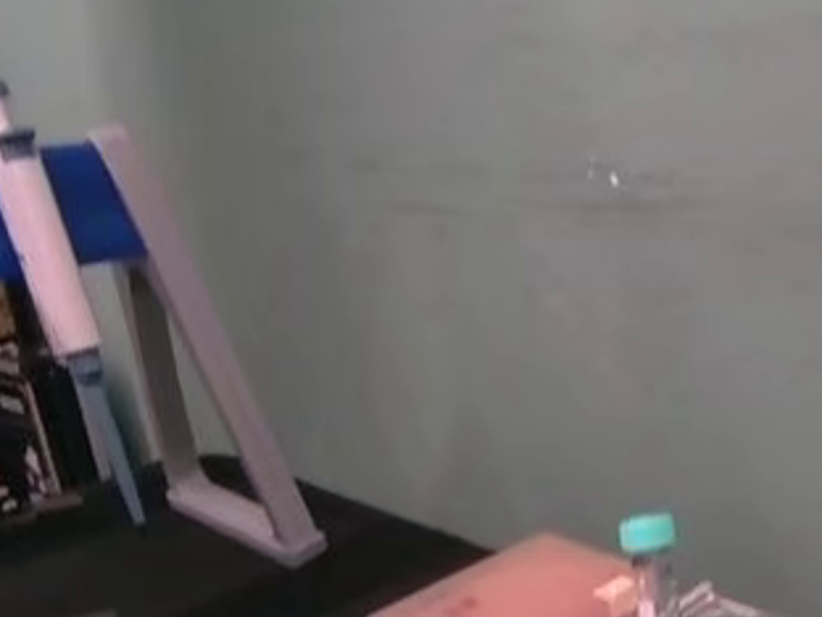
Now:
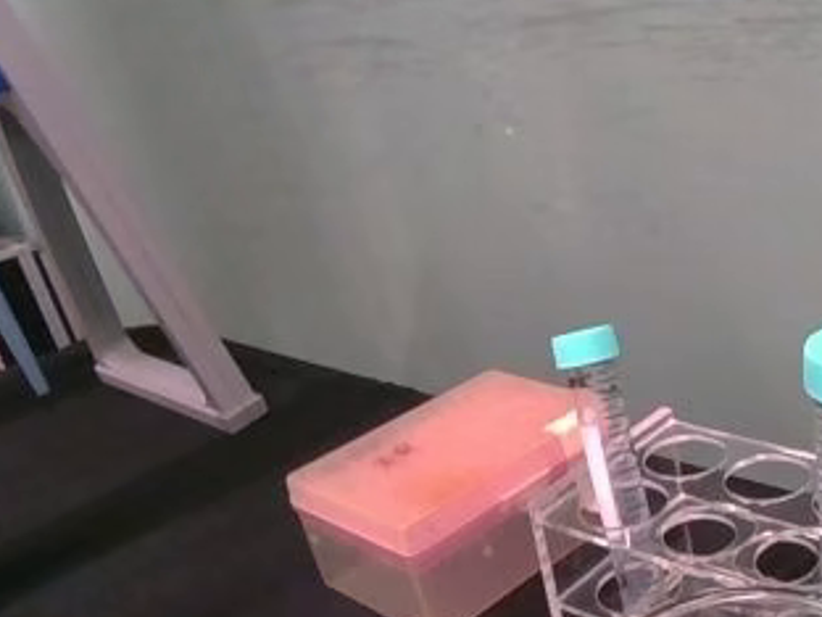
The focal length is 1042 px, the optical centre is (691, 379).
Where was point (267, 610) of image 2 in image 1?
out of view
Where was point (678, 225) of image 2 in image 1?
[708, 398]
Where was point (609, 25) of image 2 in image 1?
[659, 217]
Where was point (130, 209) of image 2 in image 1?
[232, 362]
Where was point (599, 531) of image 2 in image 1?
out of view
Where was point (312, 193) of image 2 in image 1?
[364, 337]
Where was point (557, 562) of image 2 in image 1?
out of view
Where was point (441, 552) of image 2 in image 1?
out of view
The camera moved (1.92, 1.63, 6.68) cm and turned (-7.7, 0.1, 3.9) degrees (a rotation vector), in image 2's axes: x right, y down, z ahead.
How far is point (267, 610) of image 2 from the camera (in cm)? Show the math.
Match in image 1: out of view, so can't triangulate
Depth by eye ~ 43.7 cm
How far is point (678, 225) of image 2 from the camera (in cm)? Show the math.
Match in image 1: (708, 398)
Lens distortion: small
Without the rotation = (708, 398) rotated by (7.7, -0.1, -3.9) degrees = (703, 256)
Parallax in y = 256 - 225 = 31 px
Pixels from centre = 256 - 379 = -123 px
Depth = (focal length * move down - pixels from centre * move ahead) / parallax = (1042 * 1.63 - (-123) * 6.68) / 31 = (1698.46 - (-821.64)) / 31 = 2520.1 / 31 = 81.3 cm
